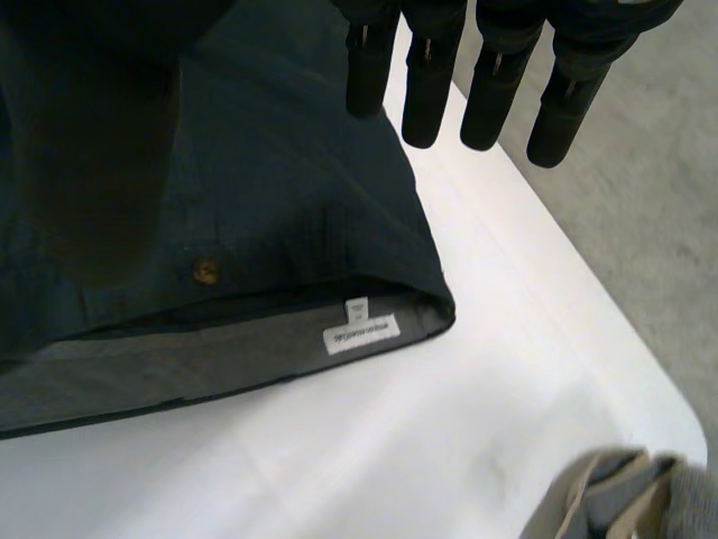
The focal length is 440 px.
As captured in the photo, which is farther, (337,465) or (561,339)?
(561,339)

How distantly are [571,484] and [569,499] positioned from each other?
0.075ft

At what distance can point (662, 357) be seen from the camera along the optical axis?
61.3 centimetres

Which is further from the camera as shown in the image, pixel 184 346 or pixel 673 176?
pixel 673 176

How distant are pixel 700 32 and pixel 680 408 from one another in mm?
468

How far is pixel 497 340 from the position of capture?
417 mm

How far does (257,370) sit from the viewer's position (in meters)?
0.270

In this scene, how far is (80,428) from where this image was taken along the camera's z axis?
212 mm

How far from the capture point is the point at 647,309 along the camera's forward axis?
60.3cm

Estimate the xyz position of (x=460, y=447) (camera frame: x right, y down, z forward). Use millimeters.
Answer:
(80, 137, 332)

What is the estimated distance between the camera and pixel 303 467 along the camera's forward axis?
10.31 inches

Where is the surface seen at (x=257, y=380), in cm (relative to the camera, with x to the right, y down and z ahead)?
(-5.9, 6.9, 26.8)

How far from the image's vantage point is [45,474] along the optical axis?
197 mm

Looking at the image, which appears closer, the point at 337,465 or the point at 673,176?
the point at 337,465

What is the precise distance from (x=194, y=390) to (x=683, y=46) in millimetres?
598

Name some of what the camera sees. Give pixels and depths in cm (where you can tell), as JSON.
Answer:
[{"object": "white label", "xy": [361, 335], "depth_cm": 32.1}, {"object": "cloth", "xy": [259, 191]}, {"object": "button", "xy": [204, 268]}]

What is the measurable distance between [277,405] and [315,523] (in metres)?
0.069

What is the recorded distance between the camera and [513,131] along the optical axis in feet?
2.076
